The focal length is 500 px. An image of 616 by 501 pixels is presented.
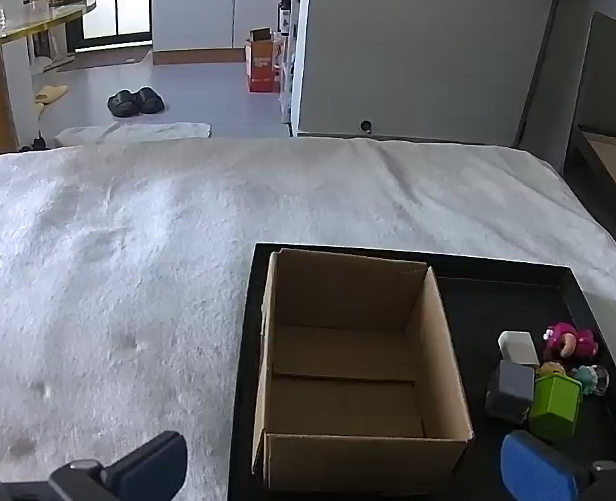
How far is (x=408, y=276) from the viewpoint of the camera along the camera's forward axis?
439 mm

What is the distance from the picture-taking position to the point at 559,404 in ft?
1.243

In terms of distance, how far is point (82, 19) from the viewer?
2.732 m

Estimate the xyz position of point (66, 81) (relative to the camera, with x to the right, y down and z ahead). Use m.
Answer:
(-1.327, -0.960, 2.402)

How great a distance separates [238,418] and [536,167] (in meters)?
0.708

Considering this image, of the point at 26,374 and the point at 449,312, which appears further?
the point at 449,312

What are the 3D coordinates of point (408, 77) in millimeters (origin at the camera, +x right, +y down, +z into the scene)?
(338, -611, 1648)

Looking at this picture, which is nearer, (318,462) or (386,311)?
(318,462)

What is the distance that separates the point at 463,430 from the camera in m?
0.310

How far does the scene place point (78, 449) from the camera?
1.198 feet

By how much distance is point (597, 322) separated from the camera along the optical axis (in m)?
0.479

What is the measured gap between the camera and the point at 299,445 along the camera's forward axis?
0.958 ft

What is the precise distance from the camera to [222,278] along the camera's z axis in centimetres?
54.7

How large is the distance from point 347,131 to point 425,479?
5.107ft

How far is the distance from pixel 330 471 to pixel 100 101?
7.369 feet

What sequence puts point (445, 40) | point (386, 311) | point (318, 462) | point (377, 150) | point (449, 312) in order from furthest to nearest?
point (445, 40), point (377, 150), point (449, 312), point (386, 311), point (318, 462)

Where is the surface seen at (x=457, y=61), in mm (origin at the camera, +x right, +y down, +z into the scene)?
(508, -678, 1615)

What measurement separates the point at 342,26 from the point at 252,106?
68.1 cm

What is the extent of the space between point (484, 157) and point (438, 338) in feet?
1.816

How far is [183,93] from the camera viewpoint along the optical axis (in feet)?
7.259

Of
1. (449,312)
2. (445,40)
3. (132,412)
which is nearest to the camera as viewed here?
(132,412)

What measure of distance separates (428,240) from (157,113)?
1.680 meters

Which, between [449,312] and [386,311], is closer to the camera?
[386,311]
